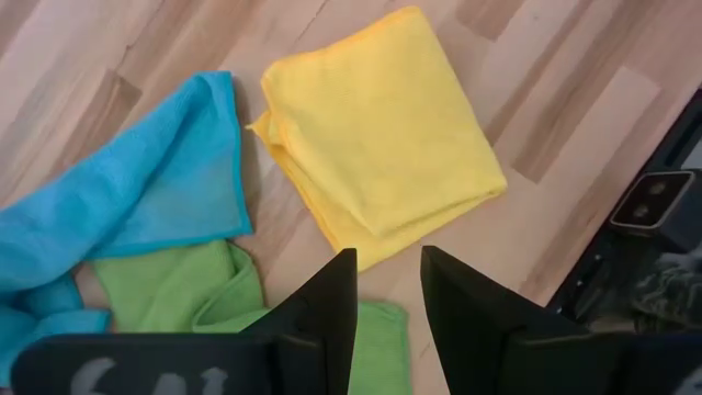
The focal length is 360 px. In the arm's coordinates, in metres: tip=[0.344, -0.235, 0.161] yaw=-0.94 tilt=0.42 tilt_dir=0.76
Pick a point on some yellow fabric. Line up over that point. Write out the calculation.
Yellow fabric: pixel (366, 127)
Where the gripper would land: (381, 241)
Offset right in the image ≈ -0.010 m
Offset up in the image ≈ 0.083 m
Image right, in the arm's axes = (cos(yaw), sin(yaw)) = (cos(-0.94), sin(-0.94)) = (0.590, -0.808)
Image up, in the arm's axes = (-sin(yaw), cos(yaw)) = (0.808, 0.590)
Move = offset right × image right + offset up × image up = -0.010 × (0.590, -0.808) + 0.083 × (0.808, 0.590) = (0.061, 0.057) m
Goal = tip + move = (0.344, -0.235) + (0.061, 0.057) = (0.405, -0.178) m
Distance to move = √(0.061² + 0.057²) = 0.083 m
Lined up before the move (within 0.02 m)? 0.083 ≥ 0.02, so no
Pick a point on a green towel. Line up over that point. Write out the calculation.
Green towel: pixel (183, 289)
Where the gripper would land: (381, 241)
Offset right in the image ≈ -0.147 m
Offset up in the image ≈ -0.035 m
Image right, in the arm's axes = (cos(yaw), sin(yaw)) = (cos(-0.94), sin(-0.94)) = (0.590, -0.808)
Image up, in the arm's axes = (-sin(yaw), cos(yaw)) = (0.808, 0.590)
Move = offset right × image right + offset up × image up = -0.147 × (0.590, -0.808) + (-0.035) × (0.808, 0.590) = (-0.115, 0.098) m
Goal = tip + move = (0.344, -0.235) + (-0.115, 0.098) = (0.229, -0.137) m
Distance to move = √((-0.115)² + 0.098²) = 0.151 m
Lined up before the move (within 0.02 m)? 0.151 ≥ 0.02, so no
